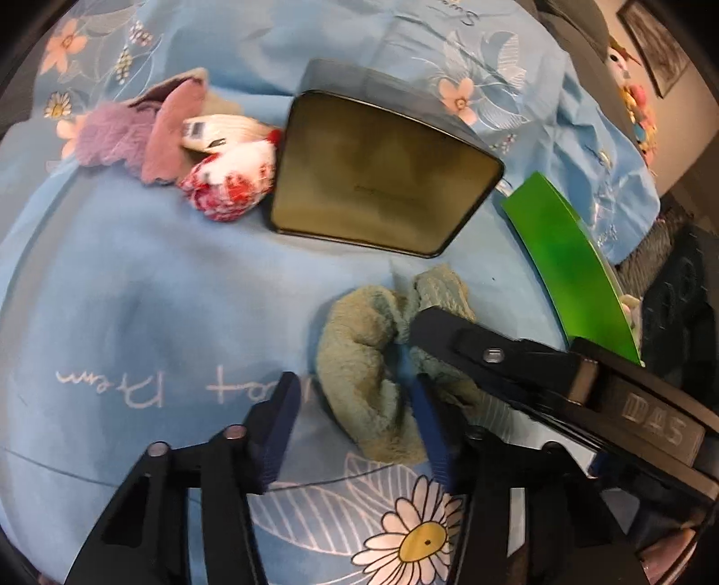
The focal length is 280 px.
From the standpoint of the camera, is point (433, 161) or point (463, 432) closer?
point (463, 432)

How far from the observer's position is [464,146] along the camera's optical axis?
0.120 m

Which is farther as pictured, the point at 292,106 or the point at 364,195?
the point at 364,195

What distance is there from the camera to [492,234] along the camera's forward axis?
0.263 m

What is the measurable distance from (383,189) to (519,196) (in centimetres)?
23.7

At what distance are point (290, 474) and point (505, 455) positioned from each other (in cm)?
8.4

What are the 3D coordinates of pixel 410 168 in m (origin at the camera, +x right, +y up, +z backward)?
(0.029, 0.074, -0.132)

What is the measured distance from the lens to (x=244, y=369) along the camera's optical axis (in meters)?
0.115

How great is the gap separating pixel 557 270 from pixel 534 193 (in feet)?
0.317

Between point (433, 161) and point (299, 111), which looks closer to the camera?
point (299, 111)

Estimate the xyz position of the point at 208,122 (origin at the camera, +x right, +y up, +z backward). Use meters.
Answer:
(-0.084, 0.105, -0.115)

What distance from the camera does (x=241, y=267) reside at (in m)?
0.139

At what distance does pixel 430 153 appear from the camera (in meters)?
0.124

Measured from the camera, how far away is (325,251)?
16.3 centimetres

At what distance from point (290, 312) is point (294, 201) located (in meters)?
0.062

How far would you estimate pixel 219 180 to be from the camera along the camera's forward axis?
0.346 feet

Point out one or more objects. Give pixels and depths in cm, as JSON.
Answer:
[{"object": "blue sheet", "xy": [135, 293], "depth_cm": 10.8}, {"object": "tin box", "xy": [382, 180], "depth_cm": 13.8}, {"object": "green fuzzy sock", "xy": [364, 360], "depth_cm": 11.5}]

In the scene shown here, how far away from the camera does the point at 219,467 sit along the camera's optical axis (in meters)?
0.059
